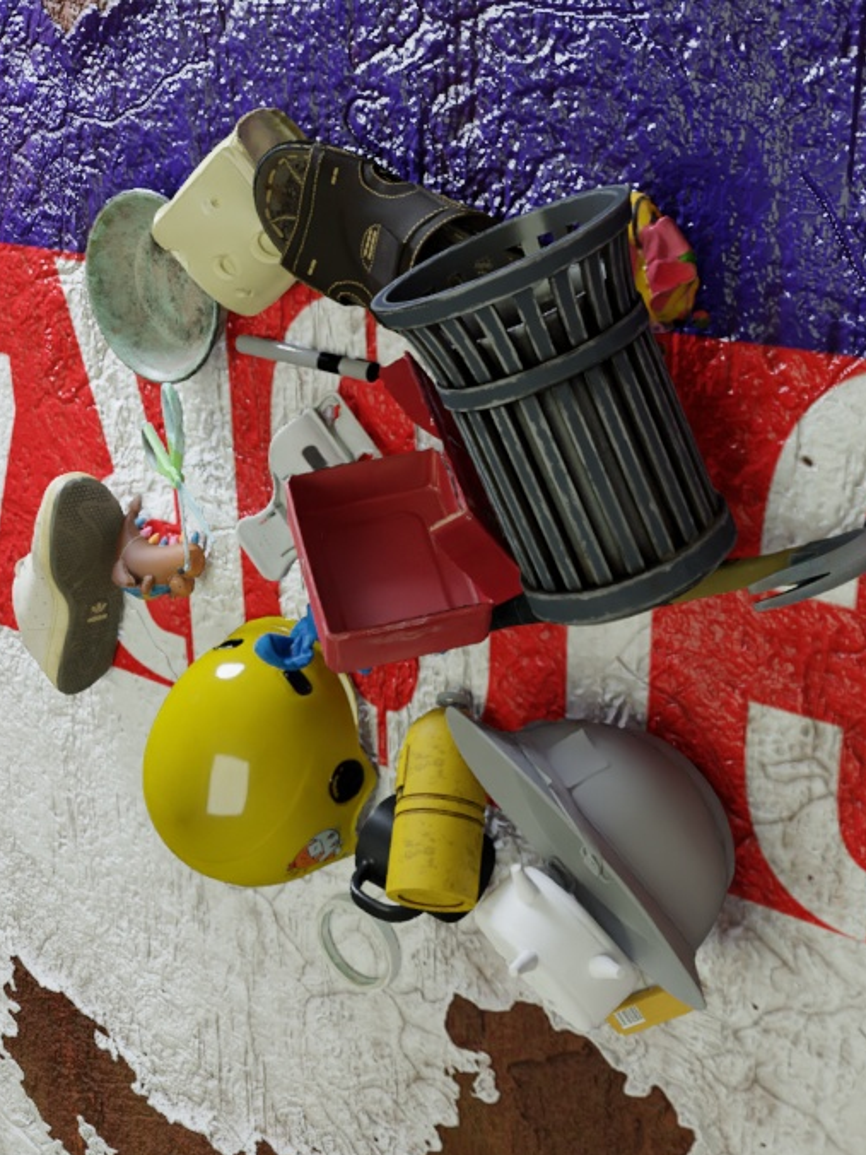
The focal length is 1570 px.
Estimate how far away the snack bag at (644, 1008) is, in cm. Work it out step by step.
Edges: (607, 1024), (676, 998)
Real size across the view ~ 5.6 cm
Size in the image = sqrt((676 - 607)**2 + (1024 - 998)**2) = 74 px
Distance = focal length * real size / size in the image = 1570 * 5.6 / 74 = 118.8 cm
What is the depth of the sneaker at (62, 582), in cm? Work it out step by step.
Edges: (69, 472), (67, 694)
Real size across the view ~ 21.0 cm
Size in the image = sqrt((69 - 67)**2 + (694 - 472)**2) = 222 px
Distance = focal length * real size / size in the image = 1570 * 21.0 / 222 = 148.5 cm
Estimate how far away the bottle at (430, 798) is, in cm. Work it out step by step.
Edges: (450, 707), (431, 914)
Real size across the view ~ 16.0 cm
Size in the image = sqrt((450 - 431)**2 + (914 - 707)**2) = 208 px
Distance = focal length * real size / size in the image = 1570 * 16.0 / 208 = 120.8 cm
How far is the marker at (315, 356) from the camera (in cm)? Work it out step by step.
Edges: (234, 341), (379, 373)
Real size across the view ~ 11.6 cm
Size in the image = sqrt((379 - 234)**2 + (373 - 341)**2) = 148 px
Distance = focal length * real size / size in the image = 1570 * 11.6 / 148 = 123.1 cm
